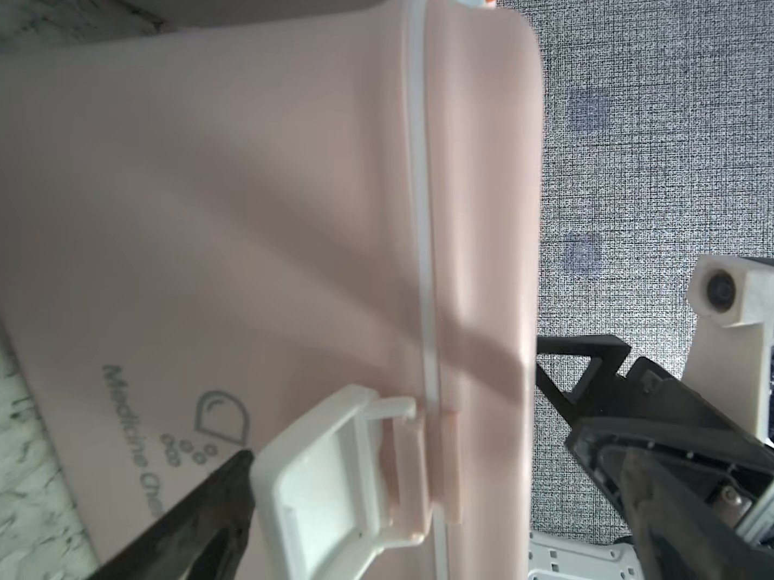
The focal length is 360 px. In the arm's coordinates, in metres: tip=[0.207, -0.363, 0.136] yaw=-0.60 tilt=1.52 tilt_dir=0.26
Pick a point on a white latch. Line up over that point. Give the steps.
White latch: pixel (307, 466)
Spot straight below the gripper: (3, 465)
Gap right in the image ~ -0.026 m (measured parallel to the ground, though from here the point appears right of the landing spot)
Gap up in the image ~ 0.003 m
Image right, in the arm's axes = (cos(yaw), sin(yaw)) = (cos(-0.60), sin(-0.60)) = (0.825, -0.565)
Image up, in the arm's axes = (-sin(yaw), cos(yaw)) = (0.565, 0.825)
Move = gap right * image right + gap up * image up = -0.026 * (0.825, -0.565) + 0.003 * (0.565, 0.825) = (-0.020, 0.017) m
Target = tip + move = (0.207, -0.363) + (-0.020, 0.017) = (0.187, -0.346) m
Length of the move = sqrt((-0.020)**2 + 0.017**2) = 0.026 m
Already lined up (within 0.02 m)? 0.026 >= 0.02, so no
